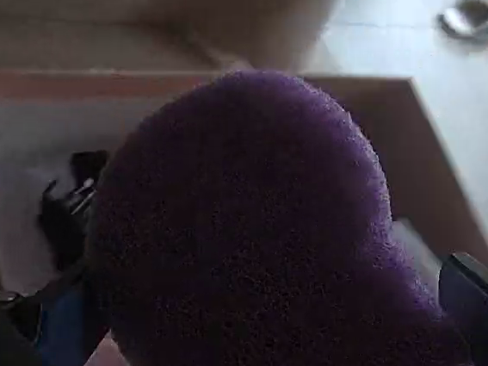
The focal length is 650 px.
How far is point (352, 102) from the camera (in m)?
0.278
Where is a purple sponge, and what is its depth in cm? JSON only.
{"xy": [259, 291], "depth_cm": 11.6}
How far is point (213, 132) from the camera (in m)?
0.125
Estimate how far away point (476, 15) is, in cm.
173.1
